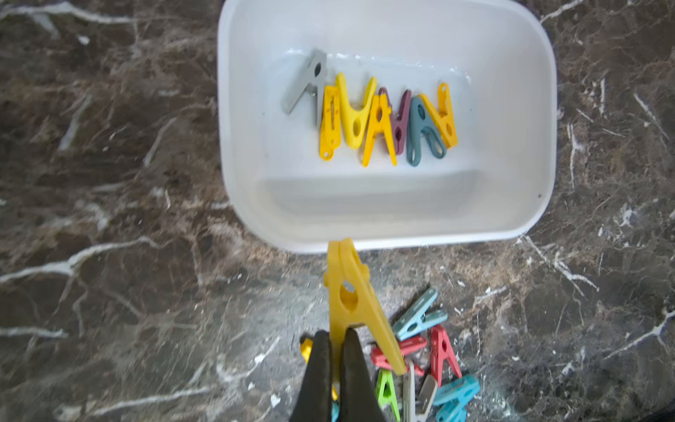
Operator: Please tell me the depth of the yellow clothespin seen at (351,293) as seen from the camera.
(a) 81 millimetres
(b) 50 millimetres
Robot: (a)
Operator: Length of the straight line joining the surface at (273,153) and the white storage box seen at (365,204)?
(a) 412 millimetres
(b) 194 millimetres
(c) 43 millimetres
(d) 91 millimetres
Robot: (d)
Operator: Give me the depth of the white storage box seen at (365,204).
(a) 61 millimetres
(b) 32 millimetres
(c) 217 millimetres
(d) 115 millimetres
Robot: (c)
